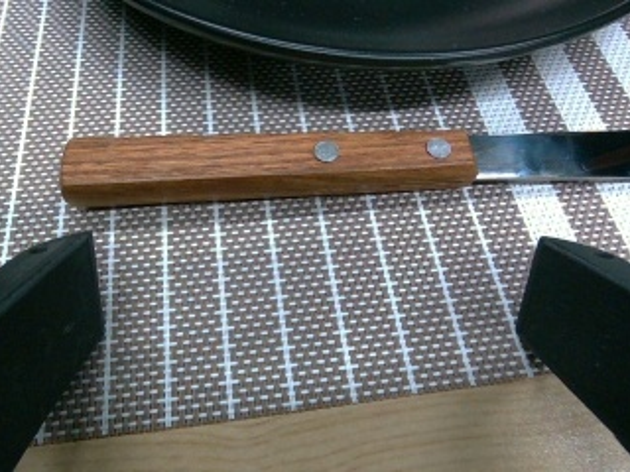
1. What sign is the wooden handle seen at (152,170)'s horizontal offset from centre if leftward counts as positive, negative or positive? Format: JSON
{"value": "positive"}
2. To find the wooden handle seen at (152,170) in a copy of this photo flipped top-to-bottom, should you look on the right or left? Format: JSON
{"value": "left"}
